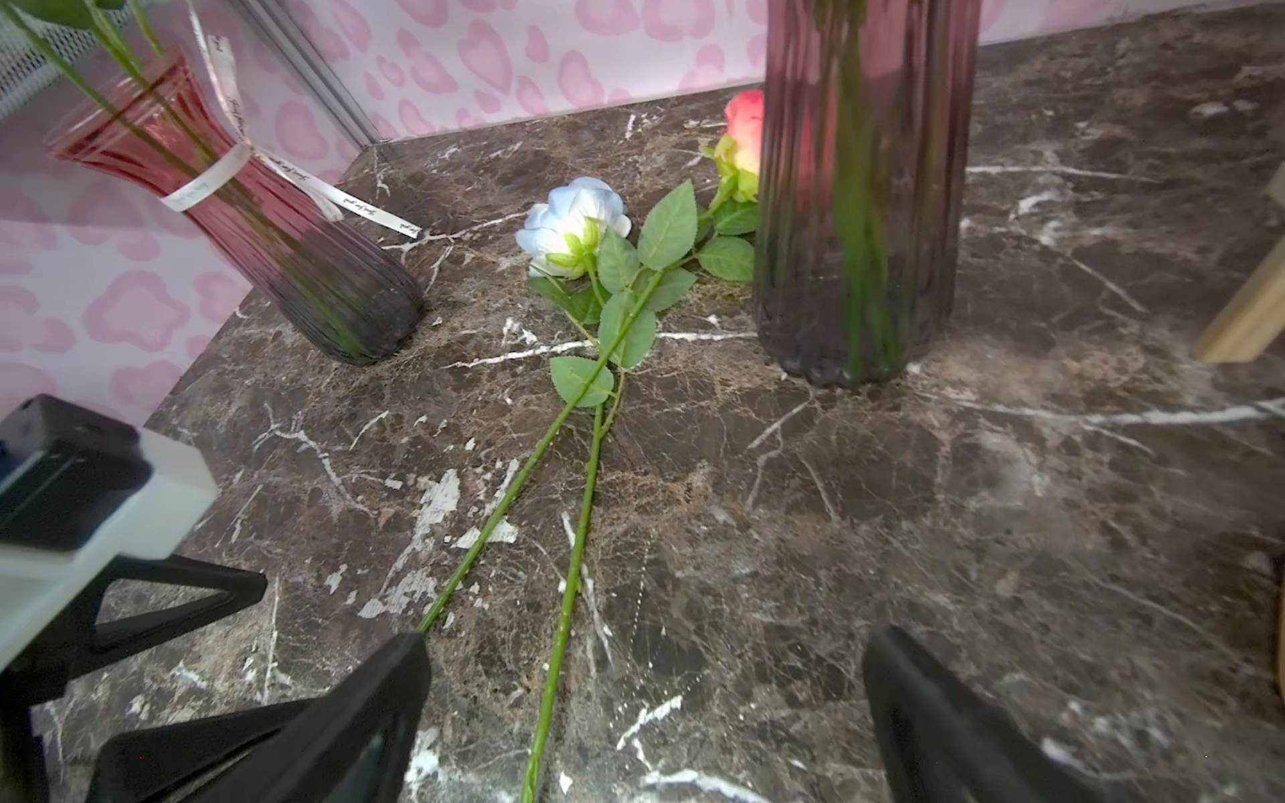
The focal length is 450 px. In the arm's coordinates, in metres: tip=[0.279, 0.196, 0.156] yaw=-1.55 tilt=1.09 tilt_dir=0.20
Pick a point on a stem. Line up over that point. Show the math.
Stem: at (604, 352)
Spot straight below the gripper: (743, 698)
Gap right in the picture ≈ -0.071 m
Gap up in the picture ≈ 0.197 m
Picture right, in the arm's axes = (cos(yaw), sin(yaw)) = (cos(-1.55), sin(-1.55)) = (0.021, -1.000)
Picture up, in the arm's axes = (-sin(yaw), cos(yaw)) = (1.000, 0.021)
Move = gap right · picture right + gap up · picture up = -0.071 · (0.021, -1.000) + 0.197 · (1.000, 0.021) = (0.196, 0.075) m
New position = tip + move = (0.279, 0.196) + (0.196, 0.075) = (0.475, 0.271) m
Length of the move = √(0.196² + 0.075²) = 0.210 m
Lined up before the move (within 0.02 m)? 0.210 ≥ 0.02, so no
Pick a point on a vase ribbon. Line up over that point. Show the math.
Vase ribbon: at (327, 196)
Spot straight below the gripper: (743, 698)
Gap right in the picture ≈ -0.269 m
Gap up in the picture ≈ 0.312 m
Picture right, in the arm's axes = (cos(yaw), sin(yaw)) = (cos(-1.55), sin(-1.55)) = (0.021, -1.000)
Picture up, in the arm's axes = (-sin(yaw), cos(yaw)) = (1.000, 0.021)
Move = gap right · picture right + gap up · picture up = -0.269 · (0.021, -1.000) + 0.312 · (1.000, 0.021) = (0.306, 0.276) m
New position = tip + move = (0.279, 0.196) + (0.306, 0.276) = (0.585, 0.472) m
Length of the move = √(0.306² + 0.276²) = 0.412 m
Lined up before the move (within 0.02 m)? 0.412 ≥ 0.02, so no
